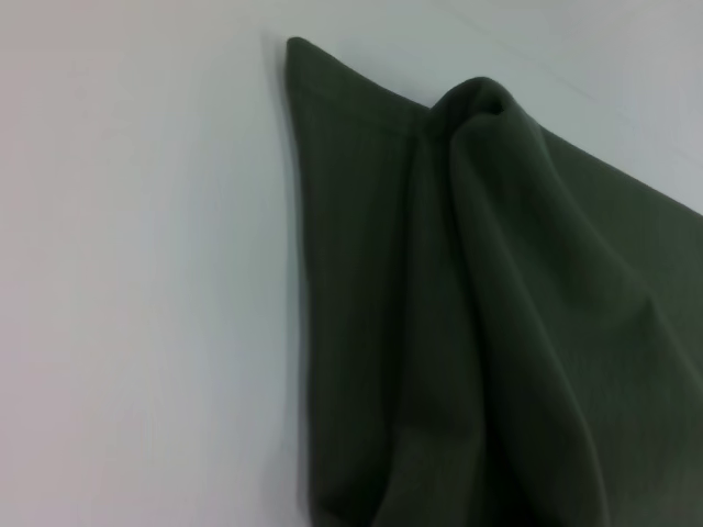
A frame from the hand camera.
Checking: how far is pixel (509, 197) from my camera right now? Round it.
26 centimeters.
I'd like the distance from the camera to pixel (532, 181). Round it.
26 centimeters.
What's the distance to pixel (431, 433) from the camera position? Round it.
22 centimeters.
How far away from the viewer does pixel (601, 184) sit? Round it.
37 centimeters.
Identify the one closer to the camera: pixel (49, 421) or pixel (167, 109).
Pixel (49, 421).
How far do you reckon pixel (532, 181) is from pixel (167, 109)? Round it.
14 centimeters.
